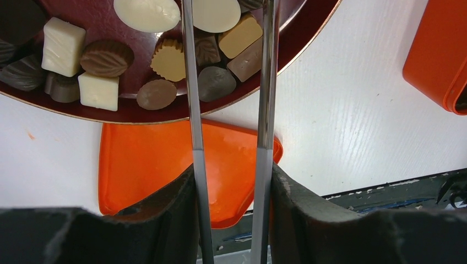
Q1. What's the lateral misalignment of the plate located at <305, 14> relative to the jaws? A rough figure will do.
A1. 5 cm to the right

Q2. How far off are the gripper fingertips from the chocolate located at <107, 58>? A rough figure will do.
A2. Roughly 12 cm

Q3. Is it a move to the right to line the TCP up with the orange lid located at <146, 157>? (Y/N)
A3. N

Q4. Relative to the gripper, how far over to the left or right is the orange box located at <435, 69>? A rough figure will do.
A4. 17 cm to the right

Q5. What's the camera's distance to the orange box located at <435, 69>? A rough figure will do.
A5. Roughly 19 cm

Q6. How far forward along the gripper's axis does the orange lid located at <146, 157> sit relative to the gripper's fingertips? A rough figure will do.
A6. Roughly 6 cm

